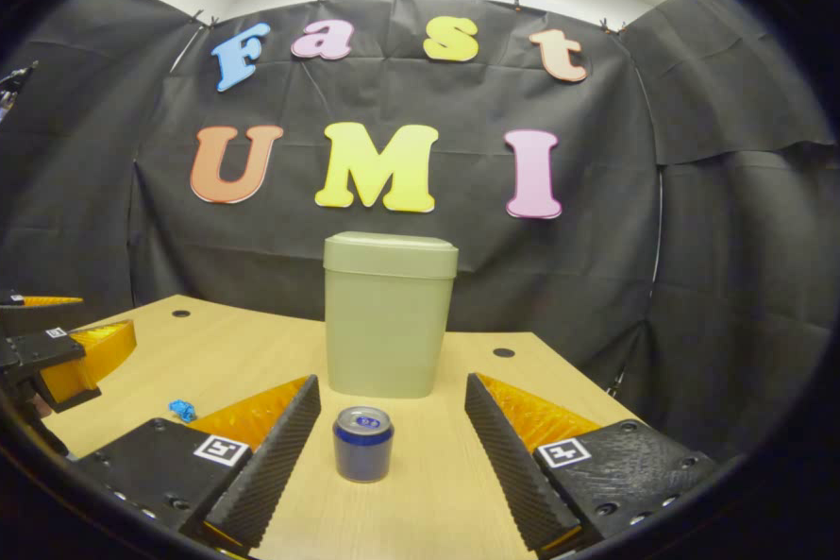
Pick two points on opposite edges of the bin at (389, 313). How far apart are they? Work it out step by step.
Physical span ≈ 18.5 cm
Edges: (324, 311), (447, 321)
Apparent span = √((447 - 324)² + (321 - 311)²) = 123 px
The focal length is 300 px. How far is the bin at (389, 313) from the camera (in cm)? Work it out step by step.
Depth = focal length × physical span / apparent span = 300 × 18.5 / 123 = 45.1 cm
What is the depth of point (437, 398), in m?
0.467
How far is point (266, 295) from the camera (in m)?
0.843
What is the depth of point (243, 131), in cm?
83.6
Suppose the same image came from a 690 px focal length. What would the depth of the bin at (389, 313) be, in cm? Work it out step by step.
Depth = focal length × physical span / apparent span = 690 × 18.5 / 123 = 103.8 cm
